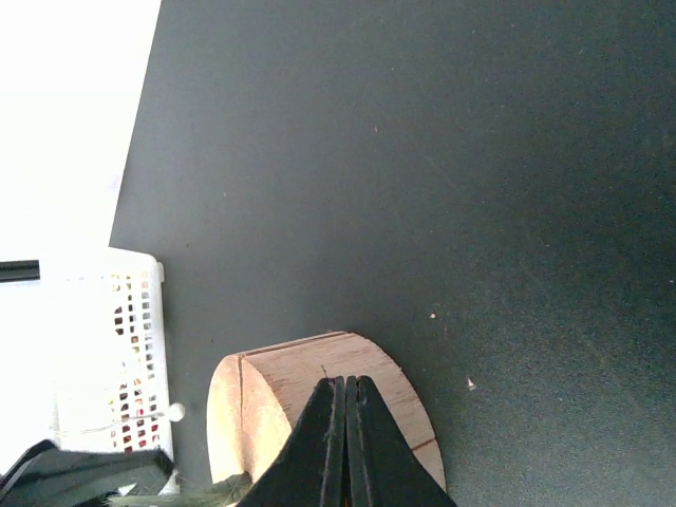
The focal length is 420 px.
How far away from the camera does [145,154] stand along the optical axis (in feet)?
1.555

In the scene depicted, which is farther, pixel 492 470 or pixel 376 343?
pixel 376 343

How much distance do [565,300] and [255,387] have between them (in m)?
0.097

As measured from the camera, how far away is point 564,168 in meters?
0.100

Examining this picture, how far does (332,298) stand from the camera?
0.605 ft

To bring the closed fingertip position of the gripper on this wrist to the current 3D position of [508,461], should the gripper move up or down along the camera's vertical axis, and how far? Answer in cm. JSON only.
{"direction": "down", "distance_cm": 2.6}

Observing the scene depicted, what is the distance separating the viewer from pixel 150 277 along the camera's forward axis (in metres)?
0.424

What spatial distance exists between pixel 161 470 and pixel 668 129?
0.261m

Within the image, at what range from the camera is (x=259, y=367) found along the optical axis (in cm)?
13.9

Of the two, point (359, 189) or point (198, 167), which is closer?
point (359, 189)

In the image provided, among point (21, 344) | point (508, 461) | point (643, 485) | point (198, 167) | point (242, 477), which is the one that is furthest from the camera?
point (21, 344)

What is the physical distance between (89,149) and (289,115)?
44.4 cm

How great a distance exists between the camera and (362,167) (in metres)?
0.161

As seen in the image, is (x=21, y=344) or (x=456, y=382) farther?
(x=21, y=344)

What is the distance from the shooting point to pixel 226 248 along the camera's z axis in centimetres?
28.4

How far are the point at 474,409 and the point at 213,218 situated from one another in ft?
0.759

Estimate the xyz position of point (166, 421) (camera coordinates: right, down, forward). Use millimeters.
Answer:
(-175, 175, 429)

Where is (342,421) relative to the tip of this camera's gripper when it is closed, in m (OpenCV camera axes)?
(-0.001, -0.002, -0.019)

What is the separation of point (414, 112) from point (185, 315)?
1.011 ft

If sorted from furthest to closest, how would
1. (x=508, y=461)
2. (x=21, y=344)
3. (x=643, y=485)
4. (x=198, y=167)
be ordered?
(x=21, y=344) > (x=198, y=167) > (x=508, y=461) > (x=643, y=485)

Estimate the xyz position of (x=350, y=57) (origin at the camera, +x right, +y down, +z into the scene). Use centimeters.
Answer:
(0.7, -7.8, 16.3)

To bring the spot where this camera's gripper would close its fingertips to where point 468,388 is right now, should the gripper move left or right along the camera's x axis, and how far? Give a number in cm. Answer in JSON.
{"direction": "right", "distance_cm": 3.9}

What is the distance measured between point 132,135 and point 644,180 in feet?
1.860

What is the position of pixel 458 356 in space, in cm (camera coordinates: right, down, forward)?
(3.9, 3.2, 12.9)

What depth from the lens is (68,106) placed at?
0.457 m

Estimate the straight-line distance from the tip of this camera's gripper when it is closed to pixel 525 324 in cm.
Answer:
5.3

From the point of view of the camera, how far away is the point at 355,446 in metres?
0.069
